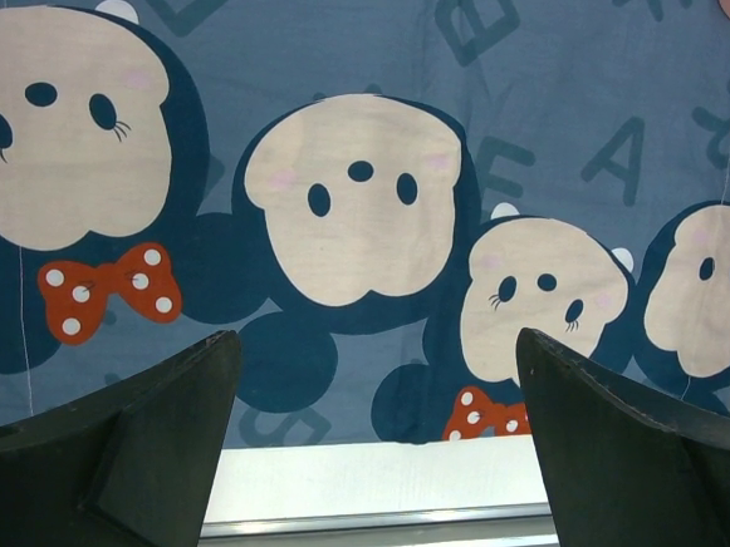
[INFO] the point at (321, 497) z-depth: 35.5 cm
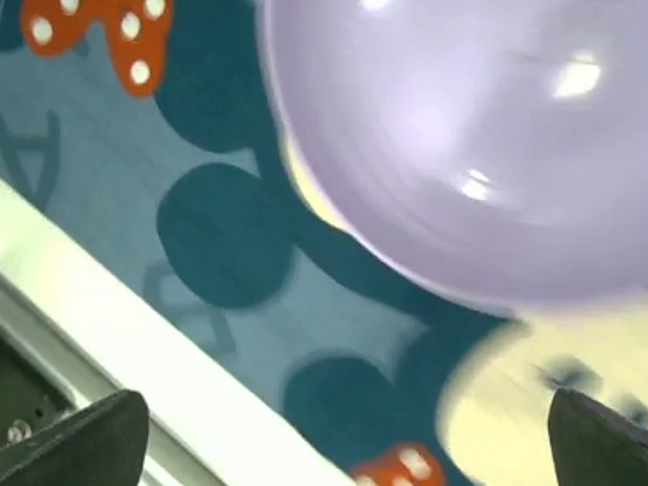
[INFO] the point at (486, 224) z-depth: 26.3 cm
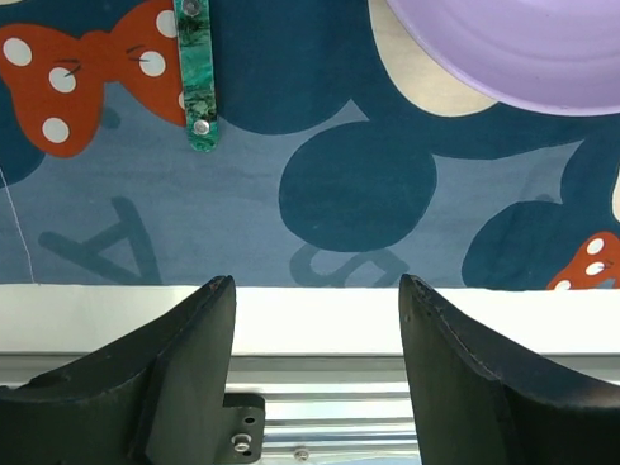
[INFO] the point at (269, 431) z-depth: 34.6 cm
